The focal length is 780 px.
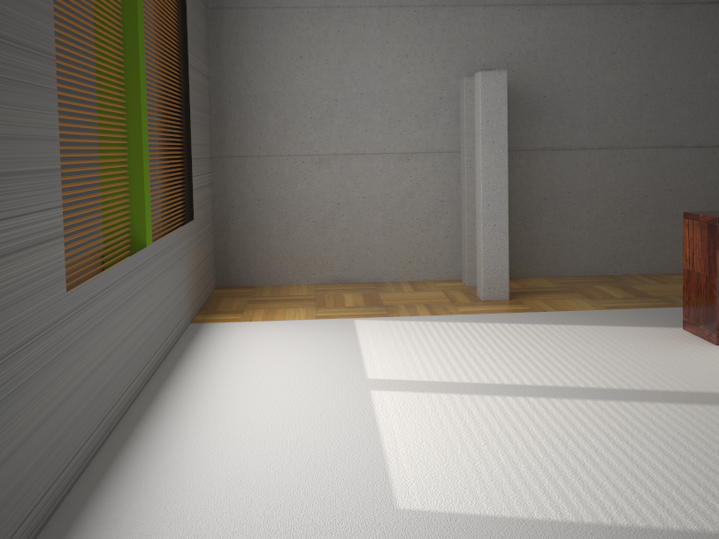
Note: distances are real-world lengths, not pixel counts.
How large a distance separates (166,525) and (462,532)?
89 centimetres

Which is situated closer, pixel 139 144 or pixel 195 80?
pixel 139 144

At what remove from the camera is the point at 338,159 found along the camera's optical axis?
6494mm

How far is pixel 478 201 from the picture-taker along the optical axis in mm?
5774

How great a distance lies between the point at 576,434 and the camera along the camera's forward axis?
313 cm

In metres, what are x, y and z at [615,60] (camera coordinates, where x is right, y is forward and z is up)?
(2.18, 6.50, 1.77)

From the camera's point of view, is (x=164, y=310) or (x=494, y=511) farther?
(x=164, y=310)

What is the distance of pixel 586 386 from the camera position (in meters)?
3.72

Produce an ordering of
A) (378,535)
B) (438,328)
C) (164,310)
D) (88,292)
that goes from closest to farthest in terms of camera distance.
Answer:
(378,535)
(88,292)
(164,310)
(438,328)

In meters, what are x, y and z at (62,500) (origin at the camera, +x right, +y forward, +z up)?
(-0.97, 2.64, -0.75)

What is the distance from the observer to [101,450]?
3.08 meters

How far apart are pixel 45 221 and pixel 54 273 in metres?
0.19

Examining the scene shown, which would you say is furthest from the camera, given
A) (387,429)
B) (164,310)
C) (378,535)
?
(164,310)

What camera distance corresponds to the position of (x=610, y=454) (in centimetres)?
293

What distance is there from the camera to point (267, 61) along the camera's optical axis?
6.34 m

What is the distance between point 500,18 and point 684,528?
494 centimetres

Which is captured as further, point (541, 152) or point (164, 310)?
point (541, 152)

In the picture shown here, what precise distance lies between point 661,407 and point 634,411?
0.13m

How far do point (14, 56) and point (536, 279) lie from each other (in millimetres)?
5125

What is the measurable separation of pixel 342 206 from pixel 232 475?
3956 millimetres

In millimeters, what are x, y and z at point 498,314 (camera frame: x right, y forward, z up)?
(937, 5320, -298)

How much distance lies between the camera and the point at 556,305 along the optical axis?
557cm

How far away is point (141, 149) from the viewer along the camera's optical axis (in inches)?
151
